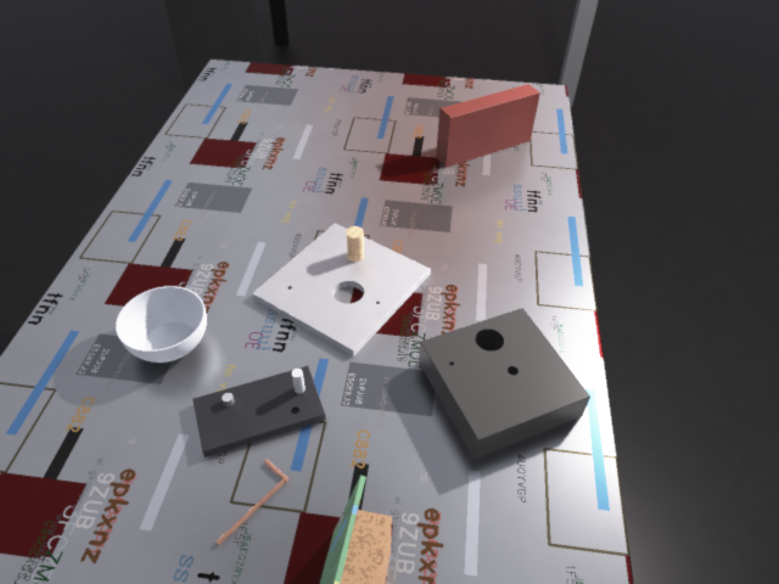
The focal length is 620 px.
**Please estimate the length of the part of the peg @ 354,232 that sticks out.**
0.039 m

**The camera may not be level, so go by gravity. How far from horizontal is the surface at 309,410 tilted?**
1 deg

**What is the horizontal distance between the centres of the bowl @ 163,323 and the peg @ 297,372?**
0.161 m

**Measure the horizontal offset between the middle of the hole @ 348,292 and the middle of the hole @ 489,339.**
0.174 m

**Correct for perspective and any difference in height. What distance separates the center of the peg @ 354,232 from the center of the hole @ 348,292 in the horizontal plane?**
0.060 m

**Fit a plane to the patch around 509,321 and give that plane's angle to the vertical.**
90 deg

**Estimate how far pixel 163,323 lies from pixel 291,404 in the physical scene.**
0.187 m

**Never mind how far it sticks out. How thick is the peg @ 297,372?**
0.010 m

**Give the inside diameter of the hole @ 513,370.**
0.011 m

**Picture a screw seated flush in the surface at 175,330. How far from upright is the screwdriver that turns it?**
0 deg

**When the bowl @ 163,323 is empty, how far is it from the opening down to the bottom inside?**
0.038 m

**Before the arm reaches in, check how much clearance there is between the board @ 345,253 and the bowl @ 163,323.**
0.062 m

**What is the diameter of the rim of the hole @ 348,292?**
0.036 m

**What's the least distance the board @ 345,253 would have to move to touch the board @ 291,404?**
0.042 m

